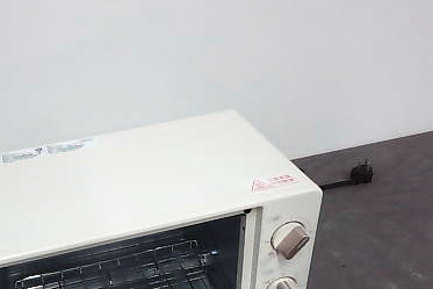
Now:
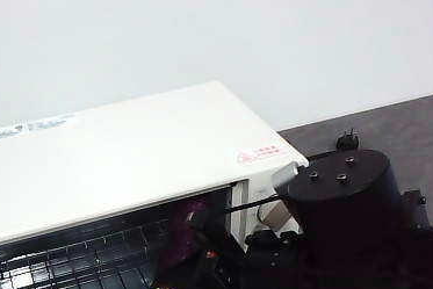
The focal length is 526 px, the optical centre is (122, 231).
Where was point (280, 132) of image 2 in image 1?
[295, 161]
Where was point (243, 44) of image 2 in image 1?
[259, 74]
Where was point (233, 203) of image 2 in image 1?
[247, 229]
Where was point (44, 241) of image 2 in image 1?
[59, 262]
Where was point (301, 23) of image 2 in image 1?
[317, 55]
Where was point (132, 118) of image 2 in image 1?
[149, 144]
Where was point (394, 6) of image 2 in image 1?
[410, 40]
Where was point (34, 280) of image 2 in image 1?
out of view
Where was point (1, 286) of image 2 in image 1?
out of view
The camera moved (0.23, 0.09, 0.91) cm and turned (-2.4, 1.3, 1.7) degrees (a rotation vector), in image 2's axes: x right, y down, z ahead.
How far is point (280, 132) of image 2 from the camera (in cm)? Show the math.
Match in image 1: (295, 161)
Lens distortion: small
With the camera's turn undone = (295, 161) rotated by (2.4, -1.3, -1.7) degrees = (281, 134)
Shift in y = 134 - 132 = 2 px, too small to triangulate
Depth ~ 94.3 cm
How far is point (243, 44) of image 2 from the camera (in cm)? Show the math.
Match in image 1: (259, 74)
Lens distortion: small
With the camera's turn undone = (259, 74) rotated by (2.4, -1.3, -1.7) degrees = (243, 47)
Shift in y = 47 - 44 = 3 px, too small to triangulate
Depth ~ 82.8 cm
